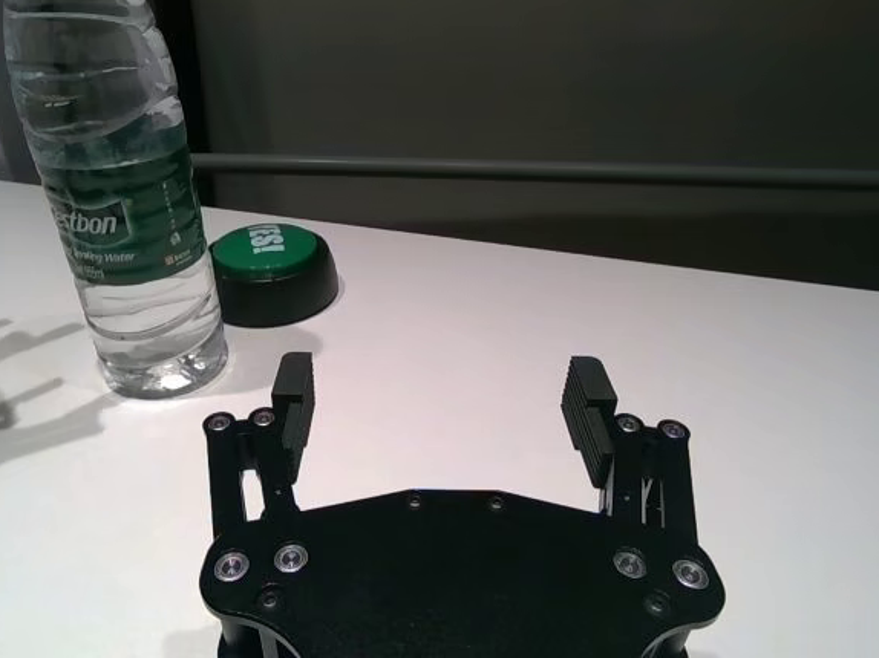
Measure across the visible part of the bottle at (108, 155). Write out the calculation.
Real size ≈ 5.6 cm
Opposite edges: (40, 173), (184, 137)
Apparent size = √((184 - 40)² + (173 - 137)²) = 148 px
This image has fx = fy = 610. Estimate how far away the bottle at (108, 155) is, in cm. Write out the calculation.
Depth = focal length × real size / apparent size = 610 × 5.6 / 148 = 23.1 cm
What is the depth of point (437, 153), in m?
0.891
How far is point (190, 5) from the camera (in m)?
0.838
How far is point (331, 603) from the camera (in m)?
0.094
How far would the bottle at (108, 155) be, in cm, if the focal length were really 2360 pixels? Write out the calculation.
Depth = focal length × real size / apparent size = 2360 × 5.6 / 148 = 89.3 cm
